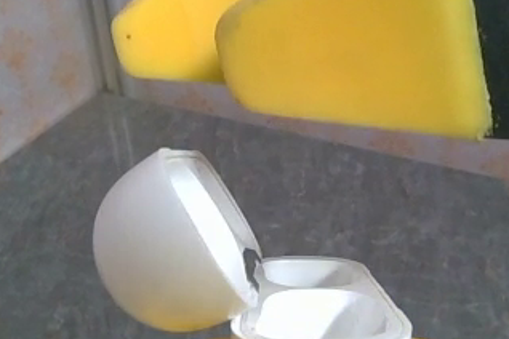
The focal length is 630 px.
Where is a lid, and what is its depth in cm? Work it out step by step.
Position in the image: (178, 253)
Opposite edges: (126, 175), (220, 322)
Size in the image = sqrt((220 - 126)^2 + (322 - 175)^2) = 174 px
Actual size: about 1.9 cm
Depth = focal length * actual size / size in the image = 630 * 1.9 / 174 = 6.9 cm
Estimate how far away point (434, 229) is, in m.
0.623
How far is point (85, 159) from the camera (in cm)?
71.8
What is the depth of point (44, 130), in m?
0.800
